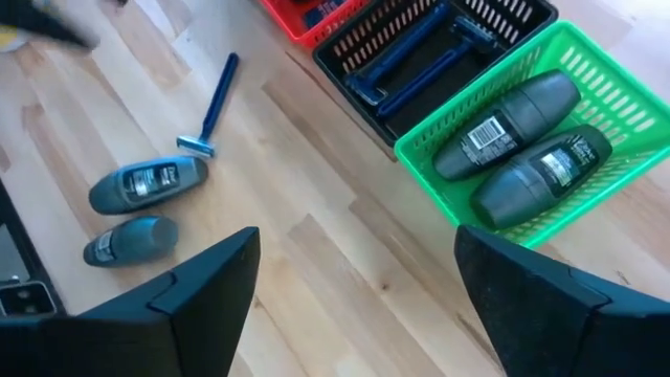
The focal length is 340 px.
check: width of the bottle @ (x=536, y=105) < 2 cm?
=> No
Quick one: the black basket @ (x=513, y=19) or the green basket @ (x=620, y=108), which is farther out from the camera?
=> black basket
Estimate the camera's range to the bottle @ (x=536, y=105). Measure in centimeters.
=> 24.2
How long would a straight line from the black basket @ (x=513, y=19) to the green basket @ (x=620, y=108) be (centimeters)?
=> 10.5
